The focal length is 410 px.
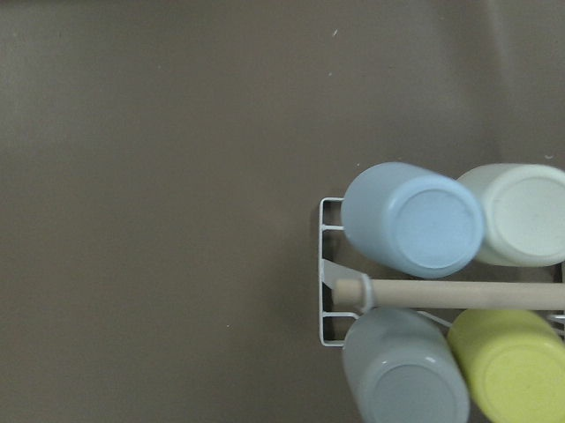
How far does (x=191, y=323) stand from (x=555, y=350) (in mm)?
277

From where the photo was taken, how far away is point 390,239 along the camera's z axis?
227 millimetres

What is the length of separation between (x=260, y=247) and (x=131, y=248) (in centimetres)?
11.8

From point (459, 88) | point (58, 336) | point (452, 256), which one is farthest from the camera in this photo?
point (459, 88)

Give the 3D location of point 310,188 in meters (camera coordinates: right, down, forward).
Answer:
(0.026, -0.024, 0.384)

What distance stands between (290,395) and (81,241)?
23.6 centimetres

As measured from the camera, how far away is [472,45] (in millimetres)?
398

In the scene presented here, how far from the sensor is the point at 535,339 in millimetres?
221

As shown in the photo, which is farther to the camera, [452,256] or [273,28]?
[273,28]

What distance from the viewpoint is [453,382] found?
21.2 cm

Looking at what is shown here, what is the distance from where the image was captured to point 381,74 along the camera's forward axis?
39.6cm

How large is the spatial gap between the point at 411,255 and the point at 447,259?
0.019 m

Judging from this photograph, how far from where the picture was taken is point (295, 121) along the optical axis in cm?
39.0

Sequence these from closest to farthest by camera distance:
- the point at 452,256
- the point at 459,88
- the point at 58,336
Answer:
the point at 452,256, the point at 58,336, the point at 459,88

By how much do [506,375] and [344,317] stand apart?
0.546ft

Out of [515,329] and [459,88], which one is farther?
[459,88]

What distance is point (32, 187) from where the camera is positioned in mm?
381

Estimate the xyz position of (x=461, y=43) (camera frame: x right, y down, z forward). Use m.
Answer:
(0.173, -0.166, 0.398)

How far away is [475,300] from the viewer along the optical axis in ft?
0.681

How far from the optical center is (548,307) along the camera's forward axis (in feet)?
0.680

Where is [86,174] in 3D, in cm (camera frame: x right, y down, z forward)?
(-18.4, -3.7, 38.3)

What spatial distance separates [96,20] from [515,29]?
16.05 inches
